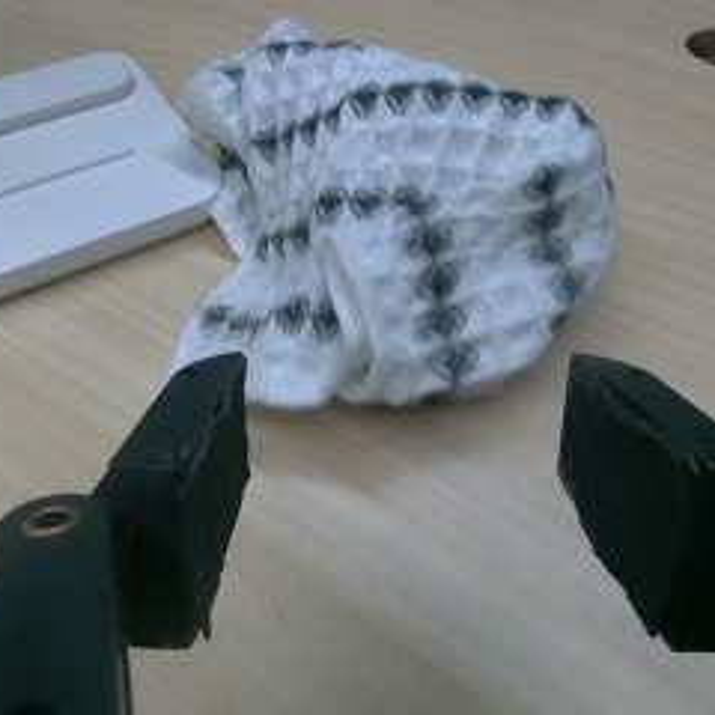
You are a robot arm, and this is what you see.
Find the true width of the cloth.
~13.0cm
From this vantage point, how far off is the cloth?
~16.4cm
